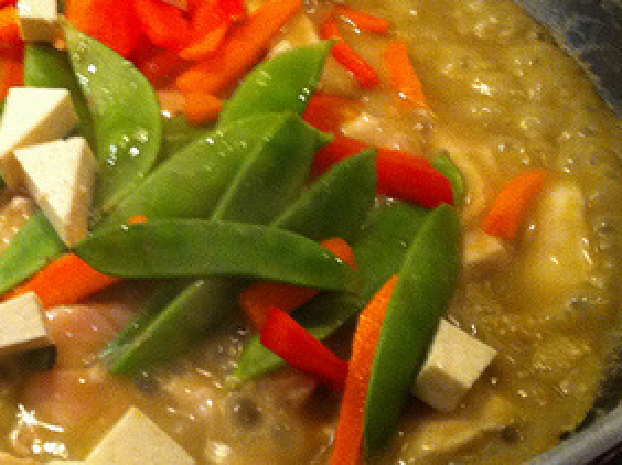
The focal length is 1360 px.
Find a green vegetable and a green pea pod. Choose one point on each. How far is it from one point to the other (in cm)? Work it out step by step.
Green vegetable: at (411, 322), depth ≈ 29.0 cm
Green pea pod: at (215, 252), depth ≈ 29.0 cm
Offset across the image ≈ 4.4 cm
Depth offset = 29.0 - 29.0 = 0.0 cm
Distance = √(offset across the image² + depth offset²) = √(4.4² + 0.0²) = 4.4 cm
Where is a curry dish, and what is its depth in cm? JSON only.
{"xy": [155, 201], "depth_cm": 30.6}
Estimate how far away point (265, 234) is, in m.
0.29
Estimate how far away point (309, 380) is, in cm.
29.3
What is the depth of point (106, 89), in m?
0.34
